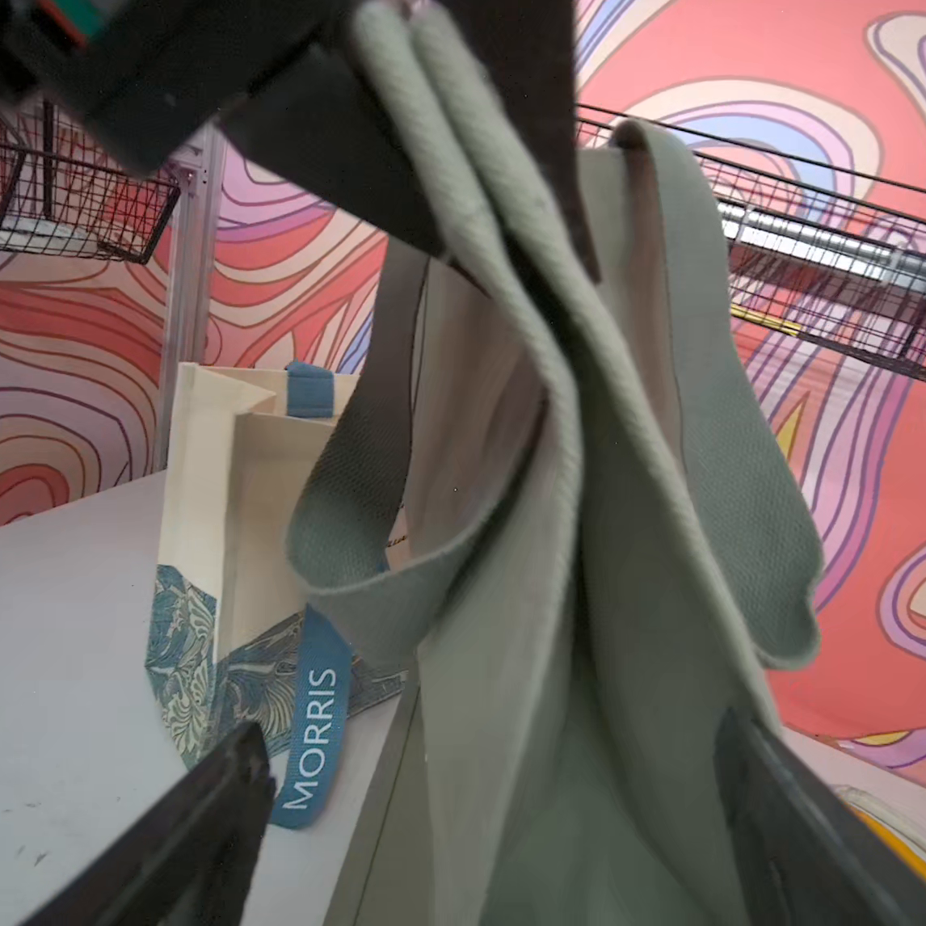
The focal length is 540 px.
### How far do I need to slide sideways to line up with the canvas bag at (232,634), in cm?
17.7 left

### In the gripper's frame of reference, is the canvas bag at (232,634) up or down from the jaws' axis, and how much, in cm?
17.0 down

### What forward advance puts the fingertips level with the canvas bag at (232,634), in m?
0.194

